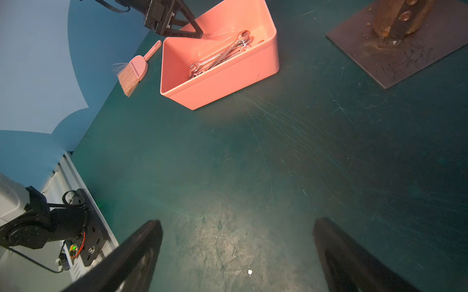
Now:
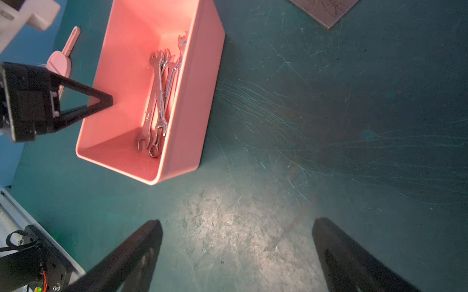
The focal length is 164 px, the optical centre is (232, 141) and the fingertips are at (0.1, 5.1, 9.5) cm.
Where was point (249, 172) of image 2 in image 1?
[290, 195]
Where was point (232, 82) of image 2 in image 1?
[286, 113]
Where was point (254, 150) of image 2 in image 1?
[298, 176]
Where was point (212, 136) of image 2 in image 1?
[260, 155]
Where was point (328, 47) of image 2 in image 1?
[383, 104]
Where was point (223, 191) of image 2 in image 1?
[262, 207]
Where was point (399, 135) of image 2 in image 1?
[447, 199]
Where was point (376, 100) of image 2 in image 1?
[426, 161]
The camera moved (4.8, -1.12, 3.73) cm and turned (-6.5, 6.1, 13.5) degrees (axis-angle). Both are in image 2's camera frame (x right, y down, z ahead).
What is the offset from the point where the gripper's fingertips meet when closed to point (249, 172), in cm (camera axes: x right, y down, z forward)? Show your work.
Same point in image 1: (290, 195)
Lens distortion: small
Without the rotation = (290, 195) rotated by (6.5, -6.1, -13.5) degrees = (278, 162)
Shift in x = 278 - 249 = 29 px
Pixels from centre = 278 - 232 = 46 px
Depth = (focal length * move right - pixels from centre * move ahead) / shift = (164 * 4.8 - 46 * 3.73) / 29 = (787.2 - 171.58) / 29 = 615.62 / 29 = 21.2 cm
Right of the camera ~ 2.2 cm
Down from the camera ~ 3.7 cm
Offset = (right, down, depth) - fingertips = (2.2, 3.7, 21.2) - (0.1, 5.1, 9.5) = (2.1, -1.4, 11.7) cm
Would the fingertips close on that exact spot? no
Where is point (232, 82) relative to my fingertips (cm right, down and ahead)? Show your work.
Same point in image 1: (286, 113)
Lens distortion: small
Without the rotation = (286, 113) rotated by (6.5, -6.1, -13.5) degrees = (259, 85)
Shift in x = 259 - 232 = 27 px
Pixels from centre = 259 - 232 = 27 px
Depth = (focal length * move right - pixels from centre * move ahead) / shift = (164 * 4.8 - 27 * 3.73) / 27 = (787.2 - 100.71) / 27 = 686.49 / 27 = 25.4 cm
Right of the camera ~ -0.1 cm
Down from the camera ~ -8.6 cm
Offset = (right, down, depth) - fingertips = (-0.1, -8.6, 25.4) - (0.1, 5.1, 9.5) = (-0.2, -13.7, 15.9) cm
Would the fingertips close on that exact spot? no
